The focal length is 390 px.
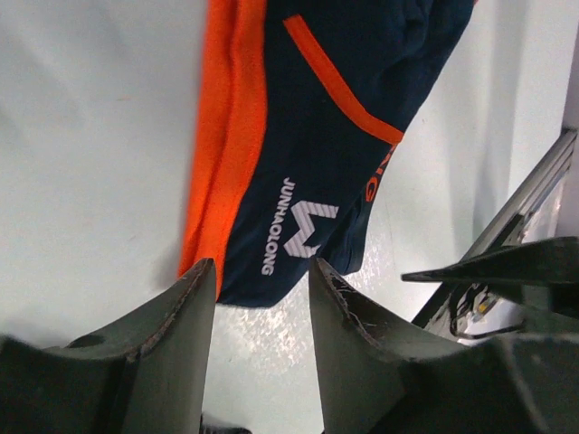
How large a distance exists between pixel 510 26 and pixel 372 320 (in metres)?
0.43

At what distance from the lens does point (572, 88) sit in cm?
65.3

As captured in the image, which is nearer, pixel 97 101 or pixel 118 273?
pixel 97 101

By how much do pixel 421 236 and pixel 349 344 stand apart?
35.4 cm

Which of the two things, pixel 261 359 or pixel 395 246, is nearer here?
pixel 261 359

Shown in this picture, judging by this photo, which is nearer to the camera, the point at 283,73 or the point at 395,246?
the point at 283,73

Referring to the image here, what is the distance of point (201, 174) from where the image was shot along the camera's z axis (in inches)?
7.83

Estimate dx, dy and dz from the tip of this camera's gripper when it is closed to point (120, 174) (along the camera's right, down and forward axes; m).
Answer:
(-0.065, -0.039, 0.023)

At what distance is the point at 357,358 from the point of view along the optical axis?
0.219 ft

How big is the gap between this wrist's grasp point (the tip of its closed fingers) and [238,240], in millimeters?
76

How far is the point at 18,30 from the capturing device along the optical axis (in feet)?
0.43

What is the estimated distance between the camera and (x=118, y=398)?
0.05 meters

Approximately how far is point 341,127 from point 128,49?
0.12 meters

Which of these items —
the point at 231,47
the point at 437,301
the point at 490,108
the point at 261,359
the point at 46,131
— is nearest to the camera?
the point at 46,131

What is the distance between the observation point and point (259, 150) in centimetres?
20.9

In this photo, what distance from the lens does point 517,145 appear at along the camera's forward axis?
52.0 cm

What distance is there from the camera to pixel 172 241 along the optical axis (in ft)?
0.66

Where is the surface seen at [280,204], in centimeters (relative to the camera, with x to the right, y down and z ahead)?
(-0.6, -0.7, 22.7)

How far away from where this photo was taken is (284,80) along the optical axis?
204 mm

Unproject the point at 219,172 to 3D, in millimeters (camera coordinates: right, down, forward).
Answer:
(-37, -23, 202)

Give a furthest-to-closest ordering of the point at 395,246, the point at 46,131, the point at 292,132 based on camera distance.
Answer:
the point at 395,246 > the point at 292,132 > the point at 46,131

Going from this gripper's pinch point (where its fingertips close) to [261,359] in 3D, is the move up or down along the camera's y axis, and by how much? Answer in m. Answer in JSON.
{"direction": "down", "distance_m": 0.085}

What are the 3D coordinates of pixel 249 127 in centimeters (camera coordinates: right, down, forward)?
(-2.1, -4.7, 20.2)

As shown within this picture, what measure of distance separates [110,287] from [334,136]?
0.483ft

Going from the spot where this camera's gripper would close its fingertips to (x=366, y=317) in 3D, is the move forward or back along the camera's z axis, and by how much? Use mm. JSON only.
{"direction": "back", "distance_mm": 61}

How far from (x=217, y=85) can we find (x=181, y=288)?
0.384 ft

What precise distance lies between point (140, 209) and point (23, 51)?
7.9cm
